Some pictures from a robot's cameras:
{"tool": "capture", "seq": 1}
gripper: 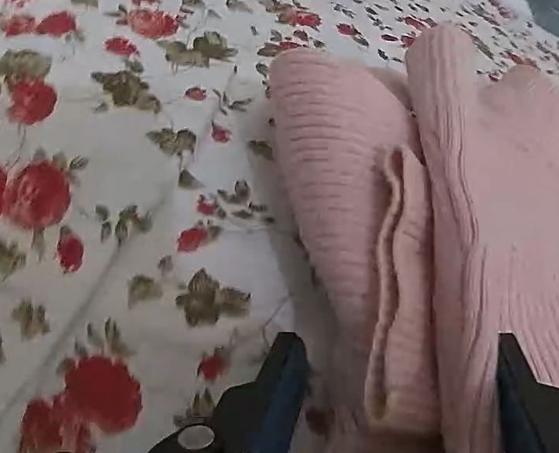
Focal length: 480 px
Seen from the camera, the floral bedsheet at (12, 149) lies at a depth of 12.8 centimetres.
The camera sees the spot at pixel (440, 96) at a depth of 14.3 centimetres.
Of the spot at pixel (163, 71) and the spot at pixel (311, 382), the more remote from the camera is the spot at pixel (163, 71).
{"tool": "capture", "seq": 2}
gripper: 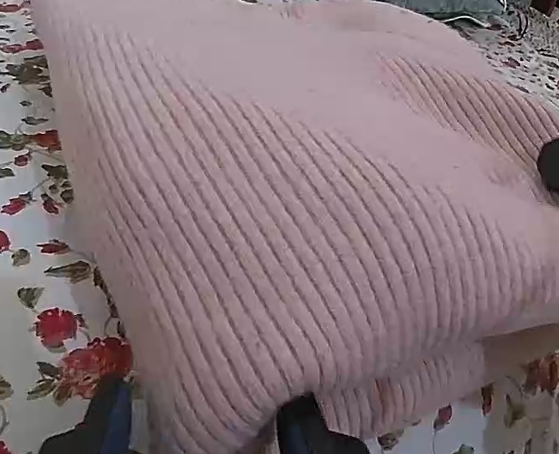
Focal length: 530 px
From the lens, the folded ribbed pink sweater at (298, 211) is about 12.2 centimetres away.
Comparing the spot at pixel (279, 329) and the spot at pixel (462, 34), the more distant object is the spot at pixel (462, 34).
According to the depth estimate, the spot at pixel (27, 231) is 16.6 centimetres from the camera.
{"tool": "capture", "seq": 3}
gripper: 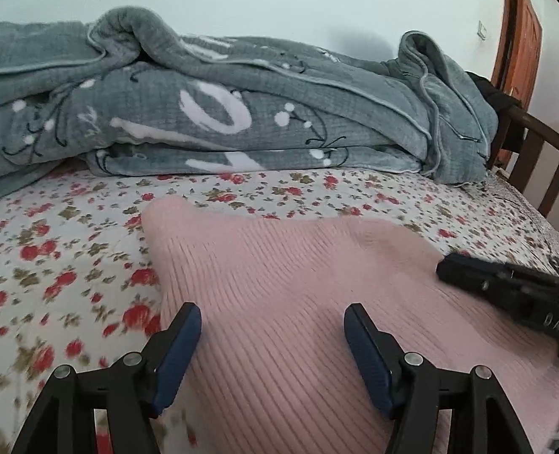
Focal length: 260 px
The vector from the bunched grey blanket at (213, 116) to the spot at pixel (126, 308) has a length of 23.4 centimetres.
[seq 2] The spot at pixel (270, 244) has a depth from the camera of 11.8 centimetres.
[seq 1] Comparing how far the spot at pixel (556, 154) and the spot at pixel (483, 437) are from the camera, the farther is the spot at pixel (556, 154).
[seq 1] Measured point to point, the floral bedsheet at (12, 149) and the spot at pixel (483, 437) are 14.5 centimetres apart.
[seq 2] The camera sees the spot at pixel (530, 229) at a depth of 13.5 centimetres.
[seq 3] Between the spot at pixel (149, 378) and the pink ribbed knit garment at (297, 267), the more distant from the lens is the pink ribbed knit garment at (297, 267).
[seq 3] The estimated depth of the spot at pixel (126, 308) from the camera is 14.6 centimetres.
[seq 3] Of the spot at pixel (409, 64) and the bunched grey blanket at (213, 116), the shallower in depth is the bunched grey blanket at (213, 116).
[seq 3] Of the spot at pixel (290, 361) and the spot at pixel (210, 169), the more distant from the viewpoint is the spot at pixel (210, 169).
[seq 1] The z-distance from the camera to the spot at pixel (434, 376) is 10.0 centimetres.
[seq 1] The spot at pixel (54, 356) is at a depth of 10.6 centimetres.
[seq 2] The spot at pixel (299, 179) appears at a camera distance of 12.7 centimetres.
